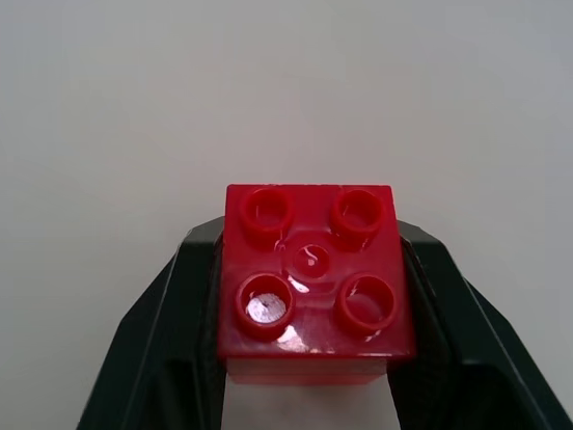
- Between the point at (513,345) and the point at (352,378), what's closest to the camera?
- Of the point at (513,345) and the point at (352,378), the shallower in depth is the point at (513,345).
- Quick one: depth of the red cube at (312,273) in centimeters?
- From the lens, the red cube at (312,273) is about 7.2 centimeters away.
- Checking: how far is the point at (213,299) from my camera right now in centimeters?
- The point at (213,299) lies at roughly 6.6 centimeters from the camera.
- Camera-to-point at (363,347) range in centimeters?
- The distance between the camera and the point at (363,347) comes out to 6.7 centimeters.
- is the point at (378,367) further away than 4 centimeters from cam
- Yes.
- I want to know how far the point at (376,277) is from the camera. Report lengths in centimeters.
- In camera coordinates, the point at (376,277) has a depth of 6.8 centimeters.
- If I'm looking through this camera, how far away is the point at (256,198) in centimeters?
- The camera is separated from the point at (256,198) by 7.6 centimeters.
